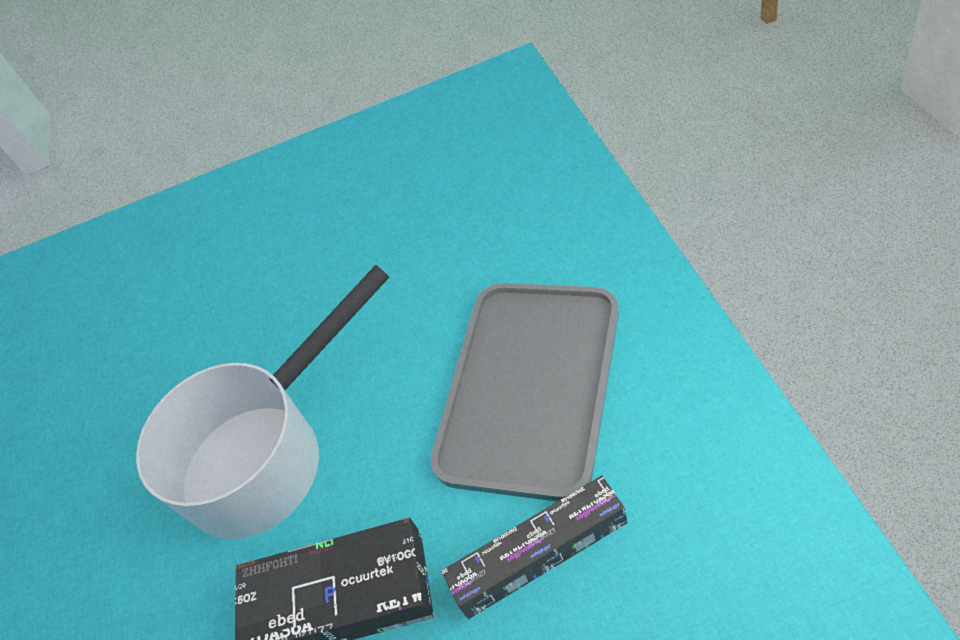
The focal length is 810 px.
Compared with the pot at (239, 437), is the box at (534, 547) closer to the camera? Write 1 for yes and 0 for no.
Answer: 1
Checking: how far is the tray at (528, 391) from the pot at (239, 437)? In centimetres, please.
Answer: 34.7 centimetres.
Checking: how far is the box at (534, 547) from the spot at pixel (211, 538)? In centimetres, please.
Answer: 36.9 centimetres.
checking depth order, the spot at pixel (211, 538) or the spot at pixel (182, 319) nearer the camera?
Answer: The spot at pixel (211, 538).
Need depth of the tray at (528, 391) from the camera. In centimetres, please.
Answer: 91.1 centimetres.
